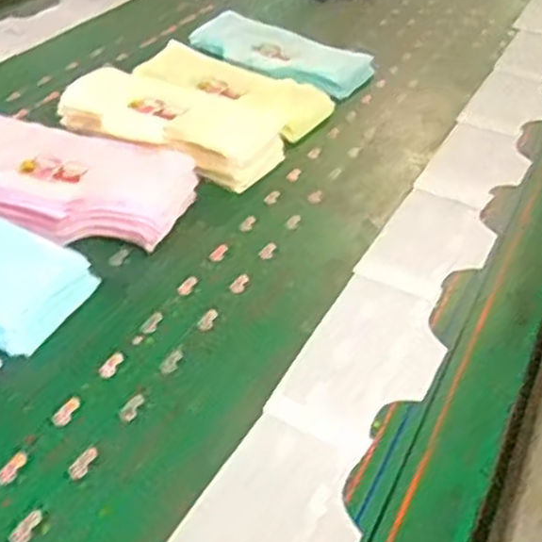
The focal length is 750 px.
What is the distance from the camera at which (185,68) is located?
131.5 centimetres

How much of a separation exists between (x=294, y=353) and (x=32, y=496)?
31.2 centimetres

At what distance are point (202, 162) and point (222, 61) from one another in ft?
1.206

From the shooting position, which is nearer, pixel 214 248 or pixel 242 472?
pixel 242 472

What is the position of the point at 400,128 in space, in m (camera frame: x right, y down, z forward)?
(0.220, -0.244, 1.279)

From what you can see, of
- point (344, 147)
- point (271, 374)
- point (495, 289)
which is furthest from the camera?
point (344, 147)

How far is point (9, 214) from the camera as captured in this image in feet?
3.075

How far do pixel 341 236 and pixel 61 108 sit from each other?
20.22 inches

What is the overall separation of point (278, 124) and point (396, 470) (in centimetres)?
63.9

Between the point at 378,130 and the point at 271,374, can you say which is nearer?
the point at 271,374

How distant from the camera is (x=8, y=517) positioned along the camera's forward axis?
64.3 centimetres

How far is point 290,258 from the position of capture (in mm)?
984

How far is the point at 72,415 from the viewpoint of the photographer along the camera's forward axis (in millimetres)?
734

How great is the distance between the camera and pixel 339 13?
1.703 m

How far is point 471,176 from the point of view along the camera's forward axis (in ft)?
3.964

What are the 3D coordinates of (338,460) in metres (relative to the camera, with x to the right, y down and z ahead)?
(0.063, 0.178, 0.724)

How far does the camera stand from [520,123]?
1309 millimetres

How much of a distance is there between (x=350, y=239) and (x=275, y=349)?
9.68 inches

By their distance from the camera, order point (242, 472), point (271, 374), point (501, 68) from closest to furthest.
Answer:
1. point (242, 472)
2. point (271, 374)
3. point (501, 68)

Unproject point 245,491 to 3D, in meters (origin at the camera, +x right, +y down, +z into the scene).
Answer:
(-0.023, 0.196, 0.683)

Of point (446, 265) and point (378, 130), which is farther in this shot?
point (378, 130)

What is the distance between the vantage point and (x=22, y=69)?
1.327 metres

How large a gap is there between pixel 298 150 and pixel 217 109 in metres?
0.158
